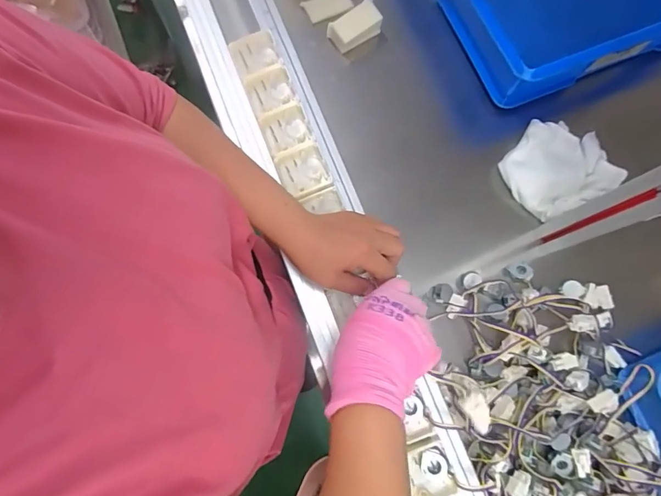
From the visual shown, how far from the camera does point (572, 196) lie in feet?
1.983

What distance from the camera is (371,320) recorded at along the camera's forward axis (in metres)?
0.352

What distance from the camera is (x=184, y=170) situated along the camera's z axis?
30.3 cm

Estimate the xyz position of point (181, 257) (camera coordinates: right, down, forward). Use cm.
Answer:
(-9.9, 0.6, 28.3)

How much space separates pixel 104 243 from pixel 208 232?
0.079 m

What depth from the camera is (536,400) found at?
515 mm

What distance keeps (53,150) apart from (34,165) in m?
0.015

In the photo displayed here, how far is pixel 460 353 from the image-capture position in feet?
1.884

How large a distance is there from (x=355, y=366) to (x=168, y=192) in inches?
7.27

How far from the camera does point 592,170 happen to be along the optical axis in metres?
0.608

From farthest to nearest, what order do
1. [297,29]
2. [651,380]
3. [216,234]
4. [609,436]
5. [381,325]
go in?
1. [297,29]
2. [609,436]
3. [651,380]
4. [381,325]
5. [216,234]

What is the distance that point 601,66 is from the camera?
0.659 meters

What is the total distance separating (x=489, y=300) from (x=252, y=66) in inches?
17.22

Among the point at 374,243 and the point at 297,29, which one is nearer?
the point at 374,243

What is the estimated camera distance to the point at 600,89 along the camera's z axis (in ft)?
2.384

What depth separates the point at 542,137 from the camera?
0.604 meters

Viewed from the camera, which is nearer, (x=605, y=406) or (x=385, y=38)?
(x=605, y=406)

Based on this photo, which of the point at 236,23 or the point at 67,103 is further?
the point at 236,23

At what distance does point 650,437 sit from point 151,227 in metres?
0.594

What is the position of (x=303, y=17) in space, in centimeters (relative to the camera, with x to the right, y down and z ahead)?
(-4.2, -36.7, 68.1)

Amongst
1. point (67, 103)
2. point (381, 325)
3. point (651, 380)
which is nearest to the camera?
point (67, 103)

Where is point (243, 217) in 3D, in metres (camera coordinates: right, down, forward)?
(-0.080, -0.028, 0.394)

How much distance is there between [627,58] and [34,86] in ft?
2.586
